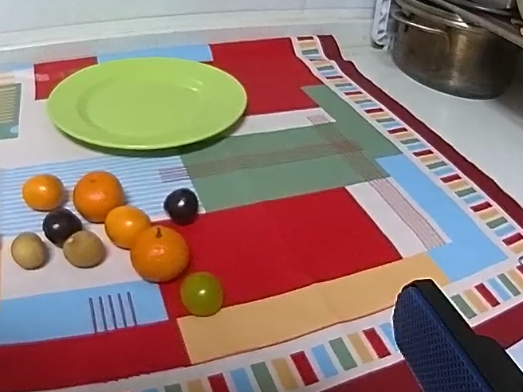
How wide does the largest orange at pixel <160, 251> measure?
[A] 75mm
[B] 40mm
[B]
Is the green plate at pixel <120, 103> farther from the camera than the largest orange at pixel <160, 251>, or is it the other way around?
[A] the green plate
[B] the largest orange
[A]
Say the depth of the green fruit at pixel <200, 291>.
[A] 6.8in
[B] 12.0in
[B]
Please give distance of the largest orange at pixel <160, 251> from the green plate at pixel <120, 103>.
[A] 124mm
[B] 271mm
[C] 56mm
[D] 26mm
[B]
